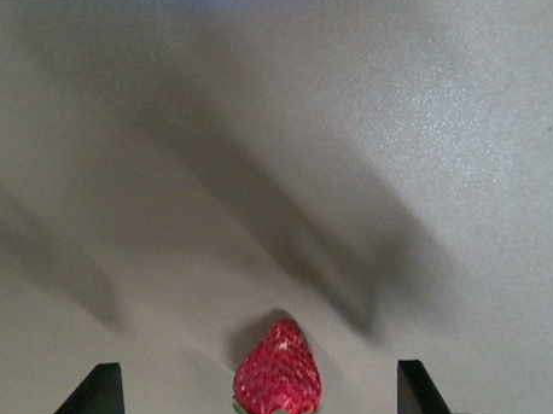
Tell me: the spot at pixel (470, 406) or the spot at pixel (50, 122), which is nearer the camera? spot at pixel (50, 122)
Checking: how far is the spot at pixel (21, 109) from my camera right now (inches)? No need to be exact. 6
Is the spot at pixel (245, 278) farther from the camera than the spot at pixel (332, 122), or is it the other way around? spot at pixel (245, 278)
I need to know: is the spot at pixel (477, 180) over 2.4 inches from the camera? yes
please estimate depth for the spot at pixel (13, 47)
(Unit: inches) No need to be exact. 5
